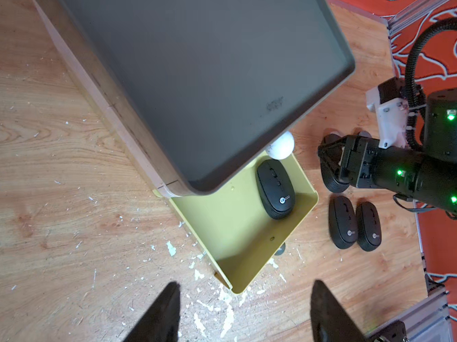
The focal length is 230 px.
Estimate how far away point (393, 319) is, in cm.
53.0
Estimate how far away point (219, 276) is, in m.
0.346
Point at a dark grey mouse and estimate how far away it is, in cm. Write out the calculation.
Position in the image: (274, 183)
Endpoints: (265, 160), (284, 216)
Apparent size = sqrt((284 - 265)^2 + (216 - 160)^2) = 59 px
True size: about 9.6 cm
Depth = focal length * true size / apparent size = 230 * 9.6 / 59 = 37.4 cm
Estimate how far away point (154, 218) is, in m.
0.323
